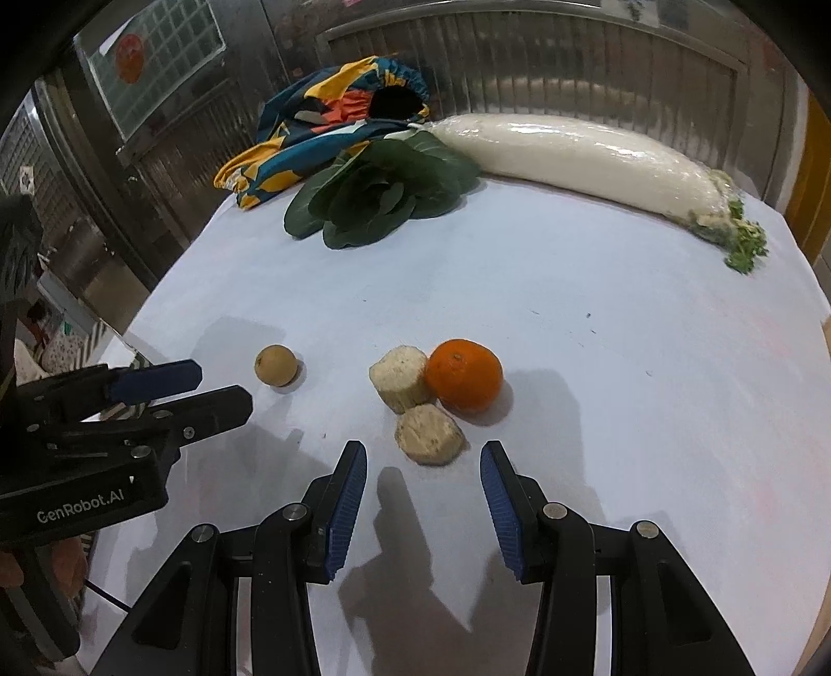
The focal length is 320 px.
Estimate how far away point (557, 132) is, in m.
0.19
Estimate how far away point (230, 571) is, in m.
0.06
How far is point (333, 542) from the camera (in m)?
0.07
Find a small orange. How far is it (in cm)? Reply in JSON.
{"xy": [463, 374], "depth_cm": 12.6}
